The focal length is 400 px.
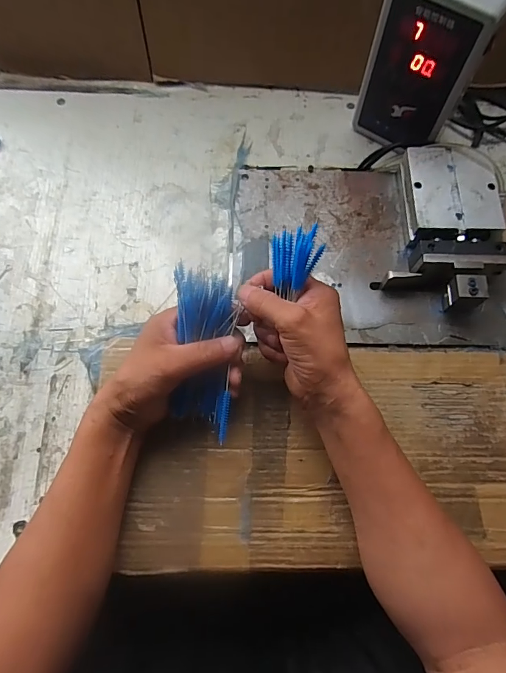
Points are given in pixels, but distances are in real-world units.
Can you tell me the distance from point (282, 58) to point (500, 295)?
0.41m

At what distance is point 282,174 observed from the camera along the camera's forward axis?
1.653 feet

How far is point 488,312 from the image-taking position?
43.9 centimetres

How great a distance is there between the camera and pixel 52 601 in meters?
0.31

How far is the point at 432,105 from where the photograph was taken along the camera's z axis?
447mm

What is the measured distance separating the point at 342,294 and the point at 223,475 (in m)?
0.23

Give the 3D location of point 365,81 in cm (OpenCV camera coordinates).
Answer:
(13.4, -30.3, 47.6)

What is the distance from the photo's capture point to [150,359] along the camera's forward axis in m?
0.35

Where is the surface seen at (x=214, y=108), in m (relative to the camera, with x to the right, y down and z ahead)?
(-0.053, -0.313, 0.557)

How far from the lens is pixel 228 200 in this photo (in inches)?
19.76

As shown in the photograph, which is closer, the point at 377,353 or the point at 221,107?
the point at 377,353

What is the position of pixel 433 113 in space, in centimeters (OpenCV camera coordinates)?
(20.5, -25.4, 45.4)

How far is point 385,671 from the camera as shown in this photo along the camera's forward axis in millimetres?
413

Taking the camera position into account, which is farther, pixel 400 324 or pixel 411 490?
pixel 400 324

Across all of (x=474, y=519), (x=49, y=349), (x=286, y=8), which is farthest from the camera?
(x=286, y=8)

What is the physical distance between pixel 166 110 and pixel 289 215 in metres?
0.24

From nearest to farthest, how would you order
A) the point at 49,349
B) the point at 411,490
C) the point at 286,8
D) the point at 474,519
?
the point at 411,490, the point at 474,519, the point at 49,349, the point at 286,8

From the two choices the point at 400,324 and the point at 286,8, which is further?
the point at 286,8

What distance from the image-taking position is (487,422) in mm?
407

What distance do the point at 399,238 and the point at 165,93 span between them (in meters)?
0.38

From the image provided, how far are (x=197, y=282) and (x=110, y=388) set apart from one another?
119 millimetres

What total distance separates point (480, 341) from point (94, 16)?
0.62 m

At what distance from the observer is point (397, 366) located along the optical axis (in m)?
0.43
